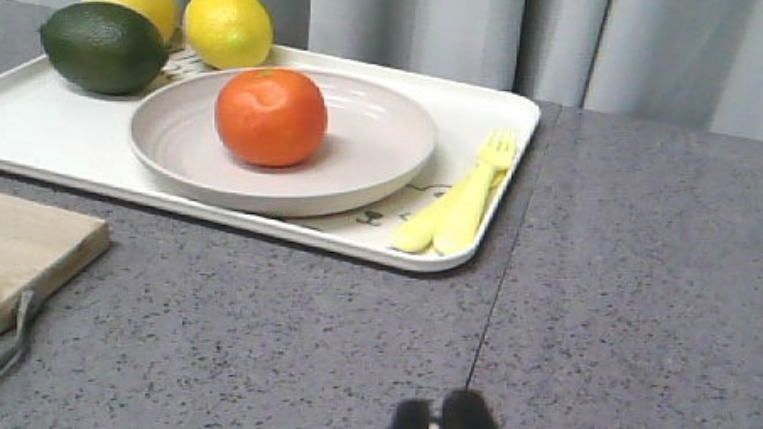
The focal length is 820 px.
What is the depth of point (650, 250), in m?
0.498
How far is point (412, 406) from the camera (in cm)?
11.2
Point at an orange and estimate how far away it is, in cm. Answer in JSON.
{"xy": [272, 107], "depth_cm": 50.8}
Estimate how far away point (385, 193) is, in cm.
50.1
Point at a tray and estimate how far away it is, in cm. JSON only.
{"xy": [24, 122], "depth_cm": 58.5}
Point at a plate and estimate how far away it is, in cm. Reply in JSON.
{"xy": [380, 132], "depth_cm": 60.0}
